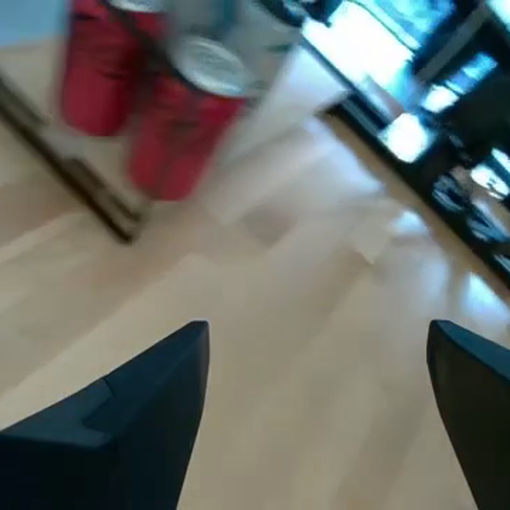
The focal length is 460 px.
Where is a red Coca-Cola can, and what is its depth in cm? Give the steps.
Position in the image: (105, 63)
Edge pixels: (66, 60), (144, 69)
Size in the image = √((144 − 66)² + (69 − 60)²) = 79 px
Actual size ≈ 5.5 cm
Distance from the camera = focal length × actual size / size in the image = 460 × 5.5 / 79 = 32.0 cm
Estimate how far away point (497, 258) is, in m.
0.665
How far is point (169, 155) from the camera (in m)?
0.333
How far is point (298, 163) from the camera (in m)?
0.579
